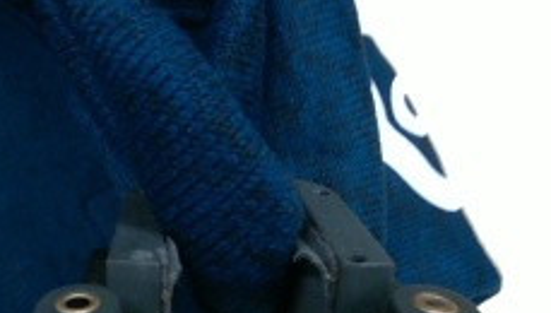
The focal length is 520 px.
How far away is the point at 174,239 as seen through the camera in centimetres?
8.7

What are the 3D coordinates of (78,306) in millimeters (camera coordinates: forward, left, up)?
(67, 27, -21)

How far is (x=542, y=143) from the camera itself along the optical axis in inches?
8.86

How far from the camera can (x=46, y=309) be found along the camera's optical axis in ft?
0.209

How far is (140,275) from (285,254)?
2.5 centimetres

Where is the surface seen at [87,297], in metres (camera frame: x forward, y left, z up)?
(0.068, 0.026, -0.019)

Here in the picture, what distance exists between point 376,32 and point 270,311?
0.166m

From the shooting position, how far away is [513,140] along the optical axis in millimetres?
222

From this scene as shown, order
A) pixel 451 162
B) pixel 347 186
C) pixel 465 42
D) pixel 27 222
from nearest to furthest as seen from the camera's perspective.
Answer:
pixel 347 186 < pixel 27 222 < pixel 451 162 < pixel 465 42

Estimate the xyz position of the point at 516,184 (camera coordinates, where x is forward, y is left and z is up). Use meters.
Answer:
(0.211, -0.087, -0.011)

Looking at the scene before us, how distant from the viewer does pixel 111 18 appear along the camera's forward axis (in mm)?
83

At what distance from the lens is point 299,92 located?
12.3cm

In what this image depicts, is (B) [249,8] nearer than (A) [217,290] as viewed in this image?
No

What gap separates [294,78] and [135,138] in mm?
51

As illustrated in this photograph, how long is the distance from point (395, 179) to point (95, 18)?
0.346 feet

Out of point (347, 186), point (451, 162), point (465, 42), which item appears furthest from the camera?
point (465, 42)

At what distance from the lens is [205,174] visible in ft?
0.275

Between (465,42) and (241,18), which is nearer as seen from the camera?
(241,18)

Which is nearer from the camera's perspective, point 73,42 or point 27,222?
point 73,42

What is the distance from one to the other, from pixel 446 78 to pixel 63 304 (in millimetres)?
197

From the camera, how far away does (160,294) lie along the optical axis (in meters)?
0.075

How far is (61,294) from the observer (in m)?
0.067

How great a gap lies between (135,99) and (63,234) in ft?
0.285
